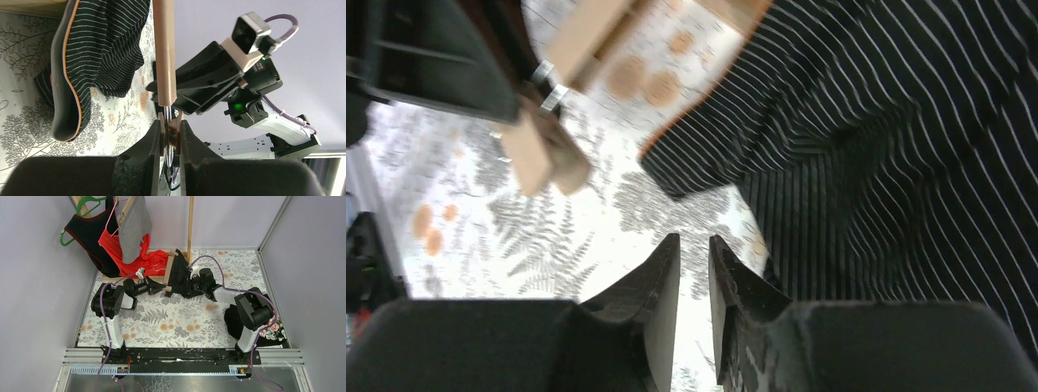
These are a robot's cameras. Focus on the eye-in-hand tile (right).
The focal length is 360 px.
**Question:** How far is the clip at (538, 155) from where the fingertips are?
**Answer:** My estimate: 7.1 centimetres.

